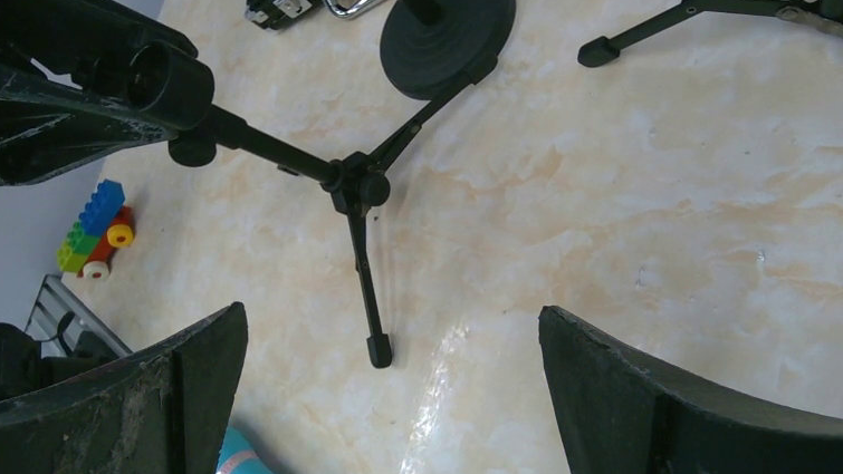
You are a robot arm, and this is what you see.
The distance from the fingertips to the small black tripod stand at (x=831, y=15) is nine inches.
